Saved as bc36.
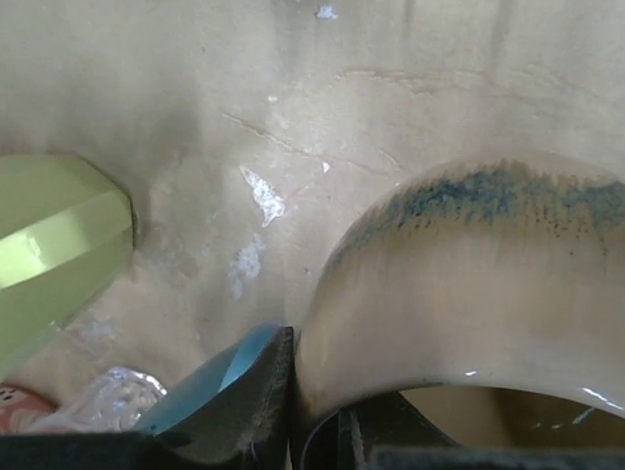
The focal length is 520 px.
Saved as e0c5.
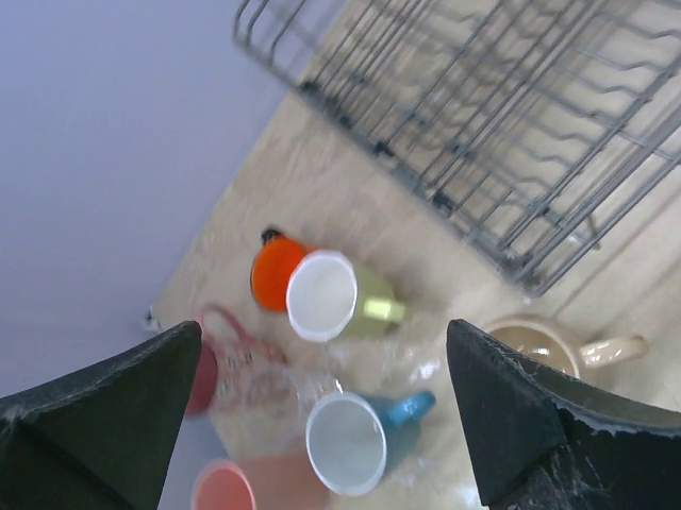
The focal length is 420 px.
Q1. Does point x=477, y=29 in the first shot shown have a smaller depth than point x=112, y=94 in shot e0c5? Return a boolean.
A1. True

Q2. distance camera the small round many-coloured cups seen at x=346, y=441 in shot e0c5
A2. 412 mm

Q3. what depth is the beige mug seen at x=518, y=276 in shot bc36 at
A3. 79 mm

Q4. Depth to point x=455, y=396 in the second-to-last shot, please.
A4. 151 mm

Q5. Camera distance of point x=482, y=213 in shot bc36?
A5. 91 mm

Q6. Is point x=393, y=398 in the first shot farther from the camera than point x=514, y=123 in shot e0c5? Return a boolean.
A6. False

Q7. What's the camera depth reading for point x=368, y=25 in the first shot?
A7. 209 mm

